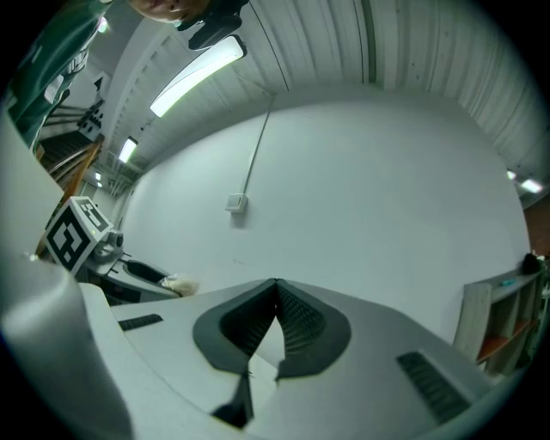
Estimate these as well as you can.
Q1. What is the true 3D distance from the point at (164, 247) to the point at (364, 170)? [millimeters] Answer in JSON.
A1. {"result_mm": 1314}

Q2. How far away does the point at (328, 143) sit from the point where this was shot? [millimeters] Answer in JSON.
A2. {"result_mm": 563}

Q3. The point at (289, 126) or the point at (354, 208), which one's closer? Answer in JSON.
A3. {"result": "point at (354, 208)"}

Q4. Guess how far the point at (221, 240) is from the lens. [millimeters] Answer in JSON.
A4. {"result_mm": 593}

